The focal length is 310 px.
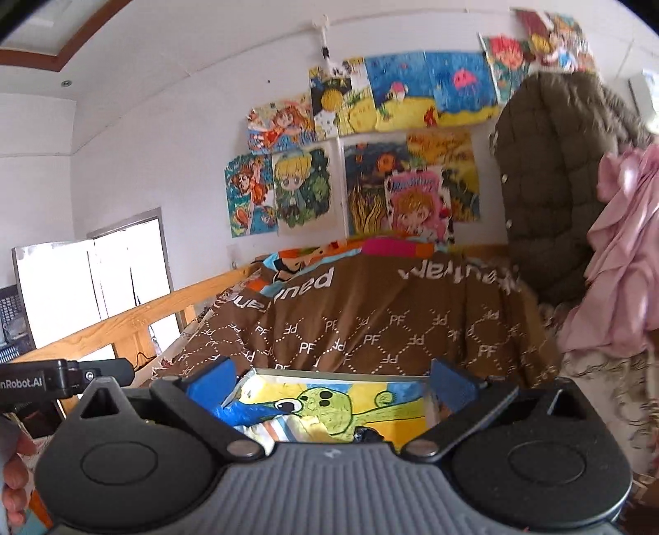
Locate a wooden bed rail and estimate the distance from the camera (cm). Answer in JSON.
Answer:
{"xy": [123, 317], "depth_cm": 58.3}

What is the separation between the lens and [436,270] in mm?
744

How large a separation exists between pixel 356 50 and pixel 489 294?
112.1cm

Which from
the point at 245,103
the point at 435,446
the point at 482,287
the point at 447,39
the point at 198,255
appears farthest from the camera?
the point at 198,255

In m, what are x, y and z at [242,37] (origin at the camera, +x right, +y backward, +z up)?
(-0.467, -1.118, 1.265)

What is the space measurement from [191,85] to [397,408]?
173.3 centimetres

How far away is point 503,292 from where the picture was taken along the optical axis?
0.649m

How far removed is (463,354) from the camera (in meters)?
0.549

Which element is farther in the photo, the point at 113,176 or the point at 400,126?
the point at 113,176

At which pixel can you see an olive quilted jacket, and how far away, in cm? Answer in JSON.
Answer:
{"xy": [556, 185], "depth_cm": 59.1}

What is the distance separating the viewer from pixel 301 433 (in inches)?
16.23

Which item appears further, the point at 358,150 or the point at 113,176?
the point at 113,176

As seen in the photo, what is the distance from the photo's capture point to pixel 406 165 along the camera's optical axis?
108.7 cm

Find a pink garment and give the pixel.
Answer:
(627, 247)

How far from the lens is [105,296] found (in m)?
1.811

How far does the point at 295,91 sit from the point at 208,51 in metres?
0.661

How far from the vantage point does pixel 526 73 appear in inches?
33.18

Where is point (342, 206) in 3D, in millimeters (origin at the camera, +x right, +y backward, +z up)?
(32, -1193, 315)

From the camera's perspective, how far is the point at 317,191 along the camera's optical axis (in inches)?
47.43

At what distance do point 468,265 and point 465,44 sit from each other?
3.244 feet
